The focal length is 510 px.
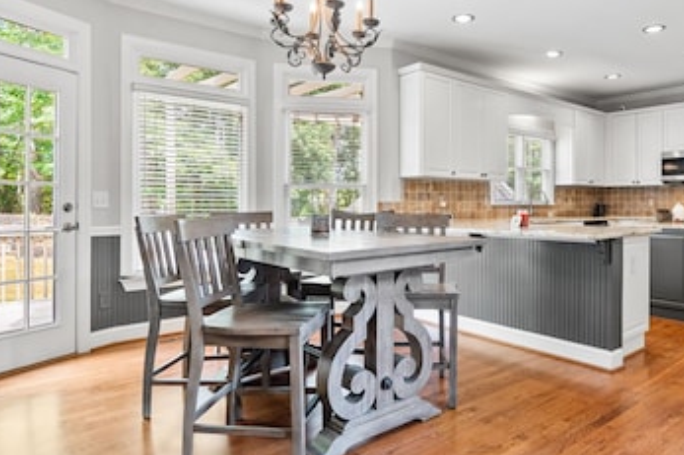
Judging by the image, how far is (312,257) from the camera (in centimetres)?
206

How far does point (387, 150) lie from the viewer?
4.78 metres

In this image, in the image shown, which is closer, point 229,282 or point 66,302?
point 229,282

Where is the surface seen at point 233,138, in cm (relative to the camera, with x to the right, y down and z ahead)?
(-87, -76, 452)

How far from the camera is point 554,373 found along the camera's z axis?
3066mm

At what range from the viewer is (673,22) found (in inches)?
147

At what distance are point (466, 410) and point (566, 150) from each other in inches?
177

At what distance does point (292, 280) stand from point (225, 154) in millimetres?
1675

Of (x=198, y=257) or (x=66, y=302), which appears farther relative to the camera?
(x=66, y=302)

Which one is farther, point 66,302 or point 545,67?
point 545,67

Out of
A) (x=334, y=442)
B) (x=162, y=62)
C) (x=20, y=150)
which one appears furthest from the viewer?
(x=162, y=62)

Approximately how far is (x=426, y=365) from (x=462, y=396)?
0.42 metres

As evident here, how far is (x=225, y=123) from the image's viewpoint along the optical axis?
448 centimetres

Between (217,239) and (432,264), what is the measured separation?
1124mm

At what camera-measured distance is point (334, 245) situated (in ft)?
7.55

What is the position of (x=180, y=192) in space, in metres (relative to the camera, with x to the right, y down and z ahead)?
(-1.22, -0.29, 4.31)

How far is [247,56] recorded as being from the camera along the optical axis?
4516 millimetres

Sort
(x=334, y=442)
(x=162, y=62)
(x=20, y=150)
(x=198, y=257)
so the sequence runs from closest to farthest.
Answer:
(x=334, y=442), (x=198, y=257), (x=20, y=150), (x=162, y=62)

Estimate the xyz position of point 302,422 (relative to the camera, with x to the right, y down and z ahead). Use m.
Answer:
(-0.13, 0.75, 2.07)

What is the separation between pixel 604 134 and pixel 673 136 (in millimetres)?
928

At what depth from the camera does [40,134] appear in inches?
143

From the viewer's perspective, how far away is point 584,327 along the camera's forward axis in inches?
126

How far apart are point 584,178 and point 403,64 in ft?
9.98
